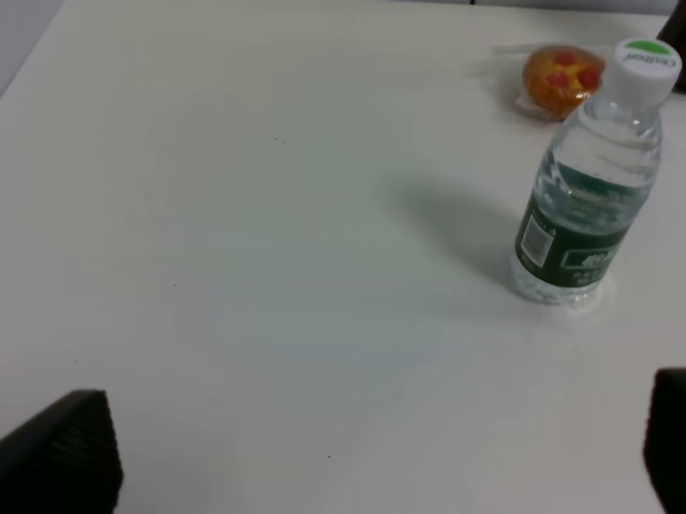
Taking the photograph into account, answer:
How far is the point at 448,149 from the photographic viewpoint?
0.516m

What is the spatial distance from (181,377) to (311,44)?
1.135 feet

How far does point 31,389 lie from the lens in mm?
387

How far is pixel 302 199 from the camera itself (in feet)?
1.578

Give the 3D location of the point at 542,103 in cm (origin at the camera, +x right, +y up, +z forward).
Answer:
(15.1, 12.3, 50.9)

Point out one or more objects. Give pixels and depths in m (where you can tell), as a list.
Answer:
- water bottle (591,193)
- muffin (558,76): 0.506 m

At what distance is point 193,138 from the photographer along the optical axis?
1.707ft

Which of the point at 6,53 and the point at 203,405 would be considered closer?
the point at 203,405

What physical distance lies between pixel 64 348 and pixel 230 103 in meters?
0.247

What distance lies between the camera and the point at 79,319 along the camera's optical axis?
1.368ft

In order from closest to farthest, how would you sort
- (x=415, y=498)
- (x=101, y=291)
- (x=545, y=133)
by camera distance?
(x=415, y=498), (x=101, y=291), (x=545, y=133)

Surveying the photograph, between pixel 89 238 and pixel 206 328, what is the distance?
4.60 inches

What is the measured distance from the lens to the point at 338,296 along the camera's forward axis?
1.406 ft

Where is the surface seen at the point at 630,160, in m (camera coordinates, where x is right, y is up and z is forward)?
(0.143, 0.051, 0.334)

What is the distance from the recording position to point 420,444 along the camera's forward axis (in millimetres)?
367

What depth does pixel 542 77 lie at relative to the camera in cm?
50.8

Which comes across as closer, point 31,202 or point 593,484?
point 593,484

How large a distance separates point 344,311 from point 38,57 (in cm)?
38.4
